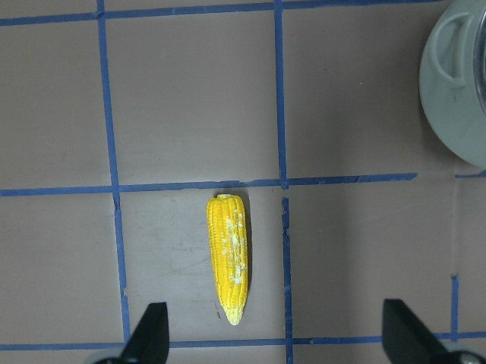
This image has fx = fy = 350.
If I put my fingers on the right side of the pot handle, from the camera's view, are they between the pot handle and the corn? no
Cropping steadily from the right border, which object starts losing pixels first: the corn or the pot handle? the pot handle
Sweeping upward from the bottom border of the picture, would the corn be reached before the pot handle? yes
